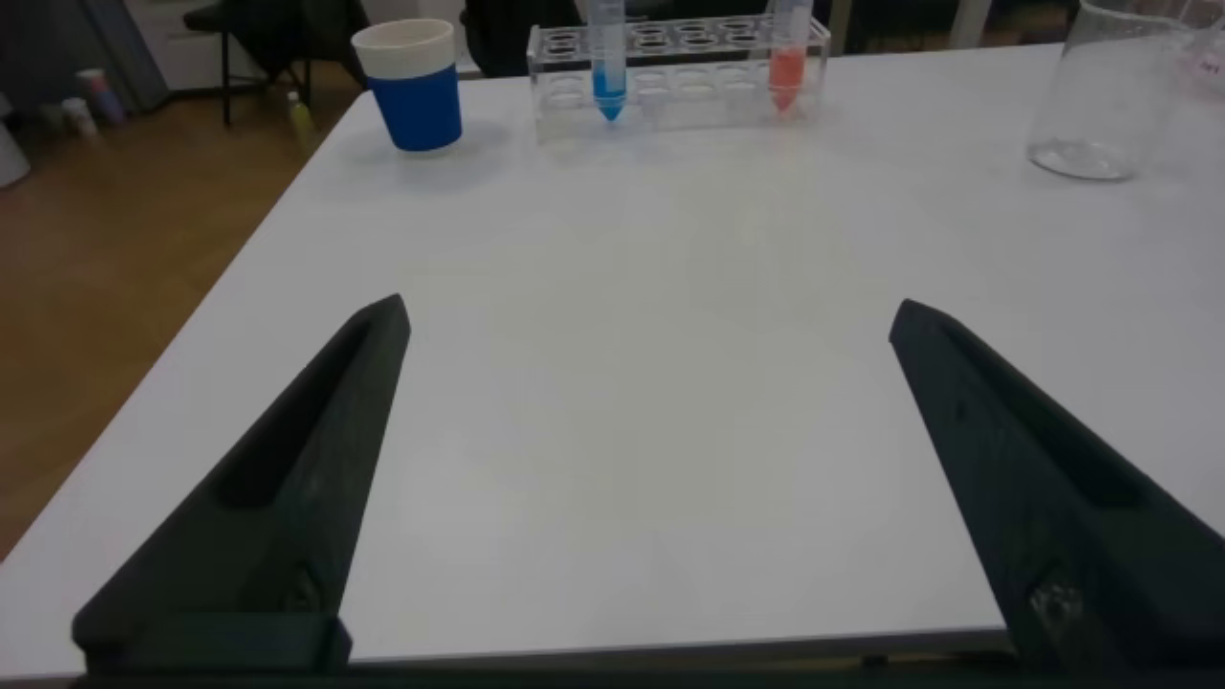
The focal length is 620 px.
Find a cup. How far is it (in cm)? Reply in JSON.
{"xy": [406, 48], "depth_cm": 44.5}
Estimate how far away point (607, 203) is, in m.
0.44
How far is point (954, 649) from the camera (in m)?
0.21
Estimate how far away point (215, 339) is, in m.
0.35
